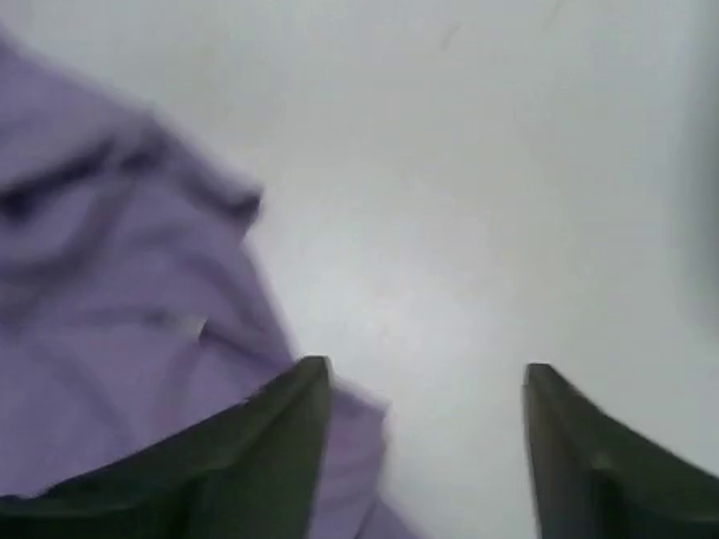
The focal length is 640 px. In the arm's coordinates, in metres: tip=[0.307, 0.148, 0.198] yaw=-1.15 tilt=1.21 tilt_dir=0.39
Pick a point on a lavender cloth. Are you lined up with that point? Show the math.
Lavender cloth: pixel (103, 317)
Spot straight below the gripper: (404, 456)
Offset right in the image ≈ -0.151 m
Offset up in the image ≈ 0.061 m
Image right, in the arm's axes = (cos(yaw), sin(yaw)) = (cos(-1.15), sin(-1.15)) = (0.408, -0.913)
Image up, in the arm's axes = (-sin(yaw), cos(yaw)) = (0.913, 0.408)
Move = offset right × image right + offset up × image up = -0.151 × (0.408, -0.913) + 0.061 × (0.913, 0.408) = (-0.006, 0.163) m
New position = tip + move = (0.307, 0.148) + (-0.006, 0.163) = (0.301, 0.311) m
Length of the move = √((-0.006)² + 0.163²) = 0.163 m
Lined up (within 0.02 m)? 0.163 ≥ 0.02, so no
